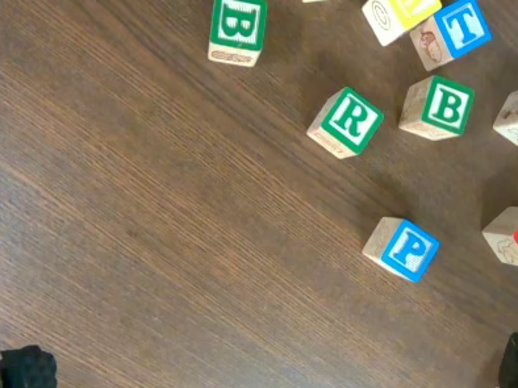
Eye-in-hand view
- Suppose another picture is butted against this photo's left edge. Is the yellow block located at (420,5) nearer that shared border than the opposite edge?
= no
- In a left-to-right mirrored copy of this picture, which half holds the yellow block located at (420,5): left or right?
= left
